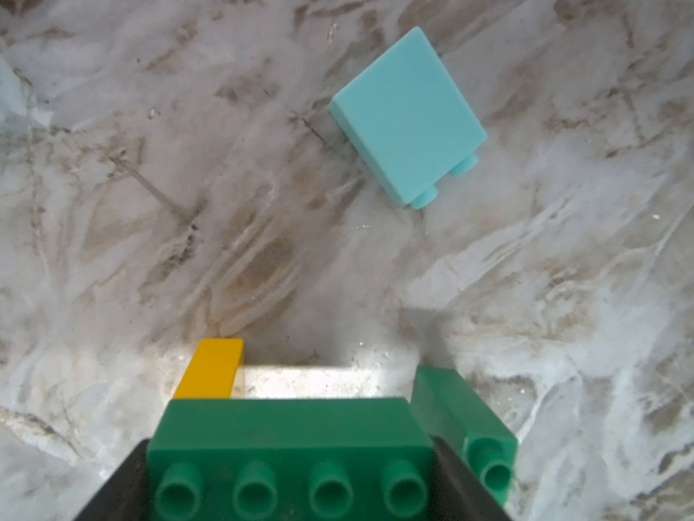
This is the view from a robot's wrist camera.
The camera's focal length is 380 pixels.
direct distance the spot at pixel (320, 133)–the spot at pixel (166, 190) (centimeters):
5.6
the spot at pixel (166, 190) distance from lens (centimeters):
12.3
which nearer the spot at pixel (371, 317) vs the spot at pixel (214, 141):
spot at pixel (214, 141)
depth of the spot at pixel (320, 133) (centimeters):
12.9
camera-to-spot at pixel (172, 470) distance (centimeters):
7.3
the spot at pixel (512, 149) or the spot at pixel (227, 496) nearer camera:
spot at pixel (227, 496)
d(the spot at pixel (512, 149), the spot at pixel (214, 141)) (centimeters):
10.2
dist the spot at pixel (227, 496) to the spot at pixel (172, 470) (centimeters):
1.2
